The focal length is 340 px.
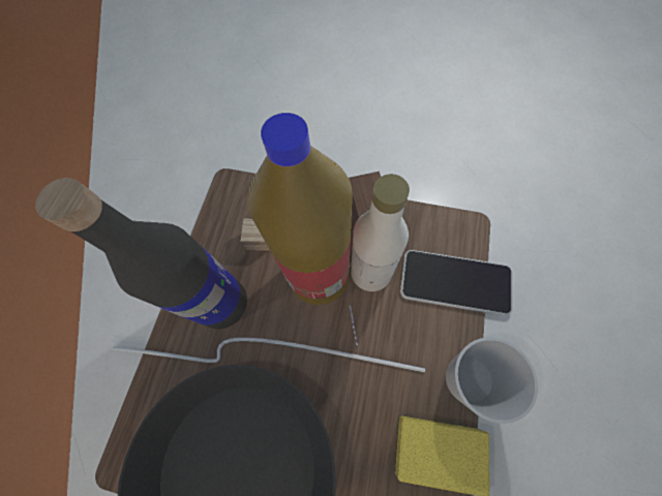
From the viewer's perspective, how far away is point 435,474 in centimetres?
37.9

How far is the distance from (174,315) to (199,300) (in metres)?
0.17

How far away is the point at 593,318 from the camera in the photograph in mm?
470

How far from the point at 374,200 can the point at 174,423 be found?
373mm

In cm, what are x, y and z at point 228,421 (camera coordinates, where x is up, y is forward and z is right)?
(-21.9, 43.4, -13.0)

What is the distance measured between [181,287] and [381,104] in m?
0.48

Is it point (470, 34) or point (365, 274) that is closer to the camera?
point (365, 274)

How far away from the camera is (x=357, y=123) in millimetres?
605

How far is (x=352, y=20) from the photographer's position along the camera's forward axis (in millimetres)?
702

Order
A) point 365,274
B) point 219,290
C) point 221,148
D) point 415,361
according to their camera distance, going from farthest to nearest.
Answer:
point 221,148 > point 415,361 > point 365,274 > point 219,290

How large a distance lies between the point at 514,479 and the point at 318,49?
759 millimetres

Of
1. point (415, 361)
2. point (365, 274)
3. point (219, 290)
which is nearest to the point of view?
point (219, 290)

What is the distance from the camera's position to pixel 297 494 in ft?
1.32

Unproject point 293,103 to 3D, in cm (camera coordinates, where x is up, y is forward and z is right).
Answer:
(26.4, 62.7, -6.9)

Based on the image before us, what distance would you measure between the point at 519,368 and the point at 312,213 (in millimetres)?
307

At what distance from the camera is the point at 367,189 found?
1.579 feet

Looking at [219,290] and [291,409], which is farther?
[291,409]

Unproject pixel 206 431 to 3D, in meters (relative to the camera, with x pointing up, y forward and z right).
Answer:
(-0.230, 0.431, -0.156)

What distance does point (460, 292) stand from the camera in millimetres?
478

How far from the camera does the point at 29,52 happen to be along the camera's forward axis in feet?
5.42

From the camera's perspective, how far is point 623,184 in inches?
21.36

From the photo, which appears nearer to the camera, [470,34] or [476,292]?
[476,292]

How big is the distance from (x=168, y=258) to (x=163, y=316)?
0.24m
